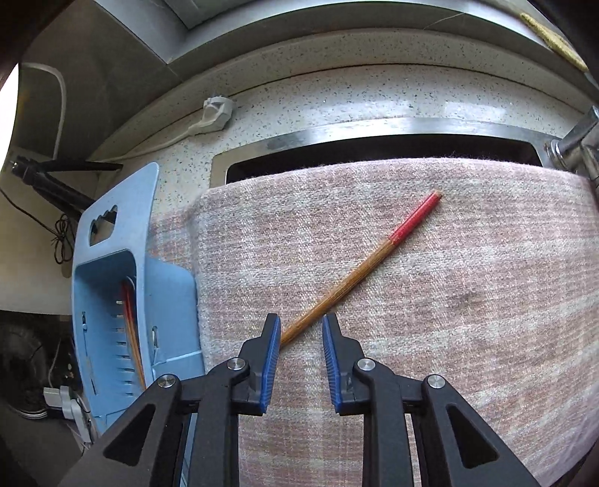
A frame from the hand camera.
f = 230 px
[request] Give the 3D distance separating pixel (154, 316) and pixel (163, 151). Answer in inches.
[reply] 9.3
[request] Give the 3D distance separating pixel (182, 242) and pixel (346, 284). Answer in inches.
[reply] 5.9
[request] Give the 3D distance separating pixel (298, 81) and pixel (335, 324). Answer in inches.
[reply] 9.9
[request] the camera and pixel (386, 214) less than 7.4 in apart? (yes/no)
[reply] yes
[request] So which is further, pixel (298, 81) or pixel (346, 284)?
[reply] pixel (298, 81)
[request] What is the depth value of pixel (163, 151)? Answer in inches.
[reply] 9.7
